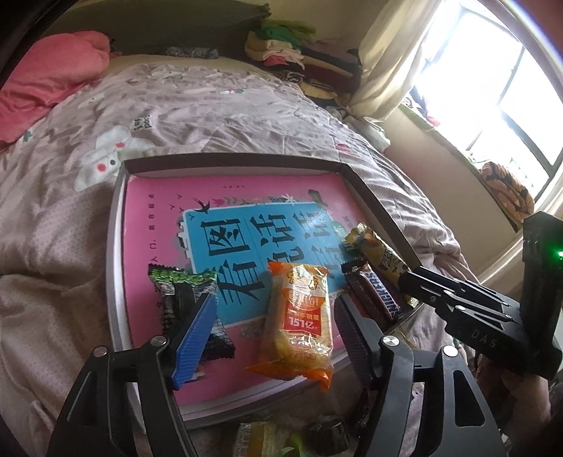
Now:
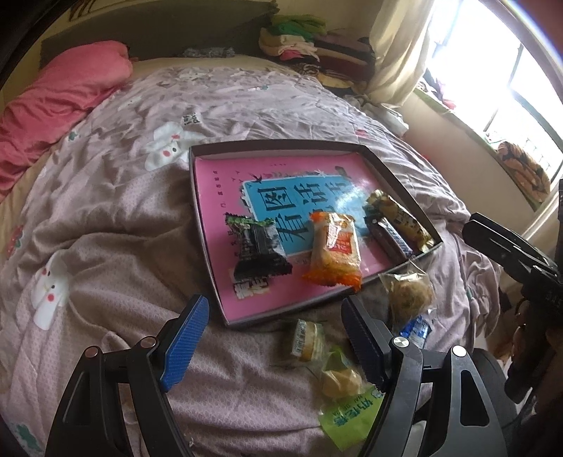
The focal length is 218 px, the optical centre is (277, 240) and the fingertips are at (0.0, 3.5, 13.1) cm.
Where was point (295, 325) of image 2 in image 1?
[236, 429]
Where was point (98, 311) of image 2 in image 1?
[22, 374]
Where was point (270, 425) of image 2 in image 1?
out of view
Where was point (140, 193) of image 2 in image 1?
[57, 226]
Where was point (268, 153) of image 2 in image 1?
[224, 170]
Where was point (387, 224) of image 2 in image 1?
[371, 274]
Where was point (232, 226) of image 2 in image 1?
[154, 285]
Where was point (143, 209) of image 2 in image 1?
[54, 252]
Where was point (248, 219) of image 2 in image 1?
[179, 272]
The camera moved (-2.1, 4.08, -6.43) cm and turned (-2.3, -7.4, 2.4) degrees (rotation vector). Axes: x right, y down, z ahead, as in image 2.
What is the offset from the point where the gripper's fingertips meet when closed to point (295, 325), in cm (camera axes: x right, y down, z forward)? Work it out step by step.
In image 1: (236, 429)
Lens distortion: too large to triangulate
Depth by eye ≈ 16.0 cm
Right of the camera ≈ 1.5 cm
Down from the camera ≈ 6.6 cm
From the fingertips = (right, down, depth) − fingertips = (1.5, 6.6, 16.0) − (0.0, 3.5, 13.1) = (1.5, 3.1, 2.9) cm
Between the fingers? no
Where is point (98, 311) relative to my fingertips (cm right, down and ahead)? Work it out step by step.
In image 1: (22, 374)
Lens distortion: too large to triangulate
Depth by eye ≈ 13.0 cm
Right of the camera ≈ -15.1 cm
Down from the camera ≈ 6.0 cm
From the fingertips = (right, down, depth) − fingertips = (-15.1, 6.0, 13.0) − (0.0, 3.5, 13.1) = (-15.1, 2.5, -0.1) cm
Between the fingers? no
